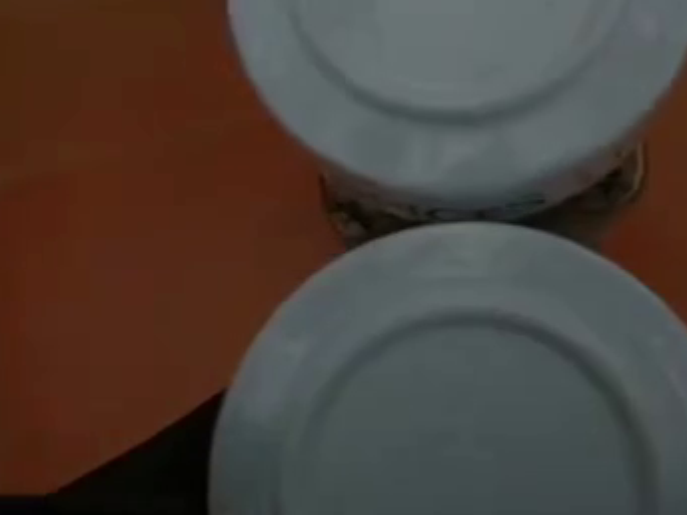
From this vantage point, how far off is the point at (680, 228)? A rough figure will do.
Looks like 6 in.

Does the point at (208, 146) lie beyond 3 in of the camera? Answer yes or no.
Yes

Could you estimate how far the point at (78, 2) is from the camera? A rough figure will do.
I'd estimate 8 in.

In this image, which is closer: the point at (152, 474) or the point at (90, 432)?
Going with the point at (152, 474).

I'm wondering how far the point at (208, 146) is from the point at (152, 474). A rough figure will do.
They're about 5 in apart.

